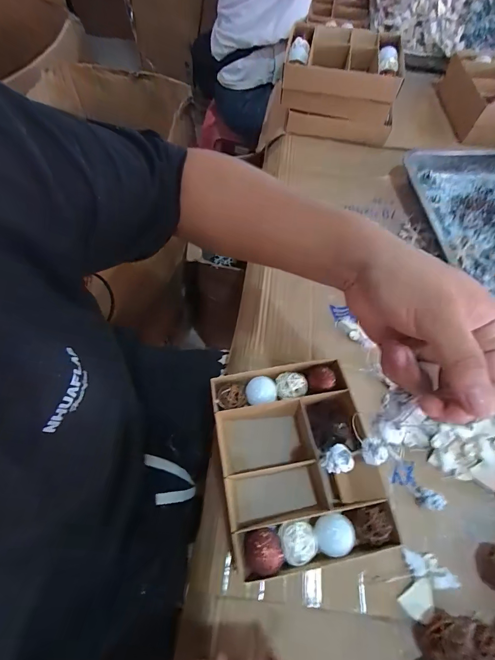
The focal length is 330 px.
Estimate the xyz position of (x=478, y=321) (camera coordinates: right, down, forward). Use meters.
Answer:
(0.141, -0.005, 0.202)

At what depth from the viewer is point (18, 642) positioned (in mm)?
287

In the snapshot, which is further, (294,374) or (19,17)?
(19,17)

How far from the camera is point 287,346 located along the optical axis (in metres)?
0.480

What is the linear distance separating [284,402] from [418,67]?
0.907 metres

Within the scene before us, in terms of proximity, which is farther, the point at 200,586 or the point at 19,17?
the point at 19,17

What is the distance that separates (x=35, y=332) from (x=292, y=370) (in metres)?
0.279

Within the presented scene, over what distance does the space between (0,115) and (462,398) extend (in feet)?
1.030

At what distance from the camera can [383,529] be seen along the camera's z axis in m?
0.333

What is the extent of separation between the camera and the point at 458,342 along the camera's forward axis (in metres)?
0.184

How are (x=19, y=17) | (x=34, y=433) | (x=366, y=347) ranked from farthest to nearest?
1. (x=19, y=17)
2. (x=366, y=347)
3. (x=34, y=433)

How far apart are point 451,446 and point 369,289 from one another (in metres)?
0.283

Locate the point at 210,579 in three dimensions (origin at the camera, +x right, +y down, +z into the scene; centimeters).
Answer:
(-3.9, 26.0, 34.4)

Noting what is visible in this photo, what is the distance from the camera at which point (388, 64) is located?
590 mm

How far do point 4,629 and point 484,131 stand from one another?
3.267ft

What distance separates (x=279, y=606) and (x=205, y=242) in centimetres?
38.4

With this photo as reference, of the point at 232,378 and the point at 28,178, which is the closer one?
the point at 28,178

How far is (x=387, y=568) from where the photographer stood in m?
0.348

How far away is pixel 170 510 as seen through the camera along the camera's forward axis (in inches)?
17.74

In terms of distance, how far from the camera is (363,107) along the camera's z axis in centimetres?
60.5

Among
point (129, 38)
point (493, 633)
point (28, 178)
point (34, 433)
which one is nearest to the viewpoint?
point (28, 178)

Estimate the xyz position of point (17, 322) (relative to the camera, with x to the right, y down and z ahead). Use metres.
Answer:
(-0.158, -0.005, 0.228)

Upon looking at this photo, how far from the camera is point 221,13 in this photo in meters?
0.914
